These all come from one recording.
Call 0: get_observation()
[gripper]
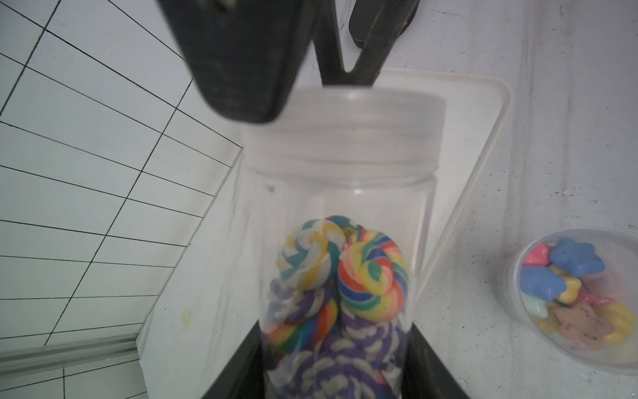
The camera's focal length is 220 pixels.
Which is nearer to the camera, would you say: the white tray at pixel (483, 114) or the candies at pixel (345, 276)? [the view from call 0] The candies
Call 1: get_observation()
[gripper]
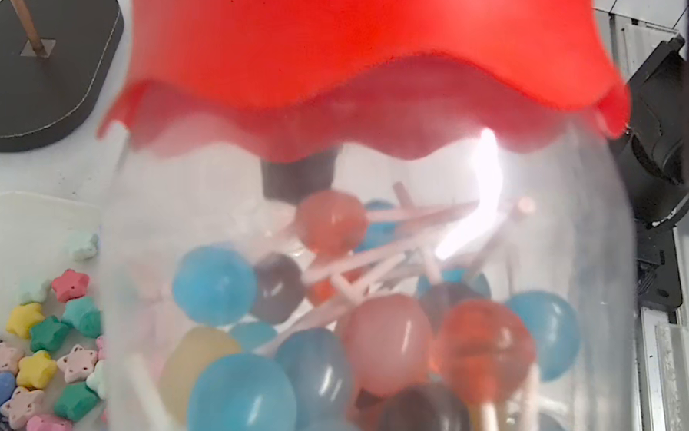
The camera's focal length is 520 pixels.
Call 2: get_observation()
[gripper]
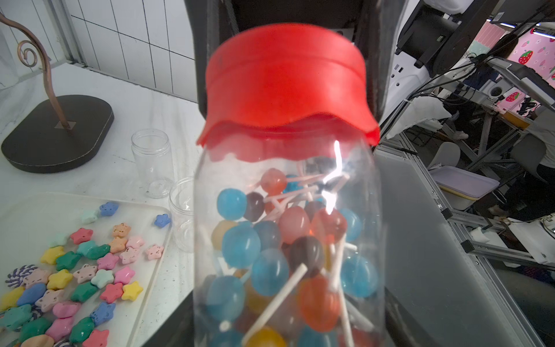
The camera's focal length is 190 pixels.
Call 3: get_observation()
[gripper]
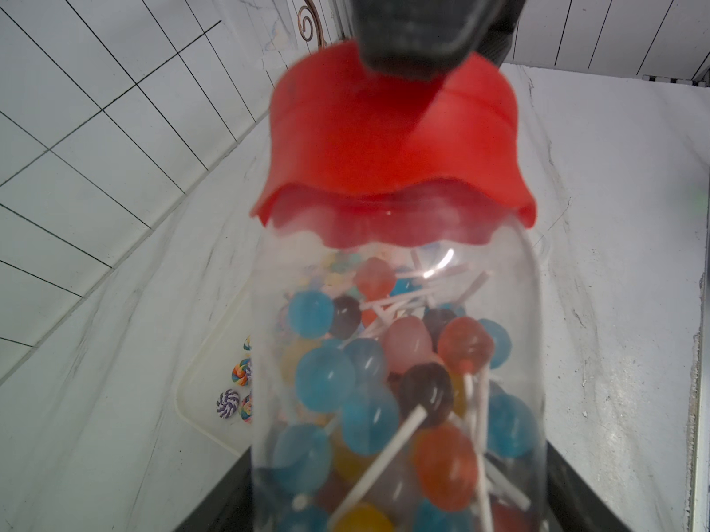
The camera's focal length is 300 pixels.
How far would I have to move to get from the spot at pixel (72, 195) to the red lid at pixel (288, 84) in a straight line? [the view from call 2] 0.463 m
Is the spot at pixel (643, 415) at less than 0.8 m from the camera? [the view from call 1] Yes
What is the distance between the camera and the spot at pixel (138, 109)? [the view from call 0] 0.380 m
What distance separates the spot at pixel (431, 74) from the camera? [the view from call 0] 0.313 m
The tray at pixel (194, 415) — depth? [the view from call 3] 0.337 m
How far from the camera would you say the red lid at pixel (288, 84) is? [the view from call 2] 0.051 m
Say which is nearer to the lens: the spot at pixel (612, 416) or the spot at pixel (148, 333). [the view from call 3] The spot at pixel (612, 416)
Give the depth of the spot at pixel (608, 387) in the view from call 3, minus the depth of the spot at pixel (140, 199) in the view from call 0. -0.192 m
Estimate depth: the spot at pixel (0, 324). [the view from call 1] 0.370 m
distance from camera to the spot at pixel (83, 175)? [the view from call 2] 0.359 m
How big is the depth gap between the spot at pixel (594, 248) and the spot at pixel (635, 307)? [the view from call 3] 0.041 m
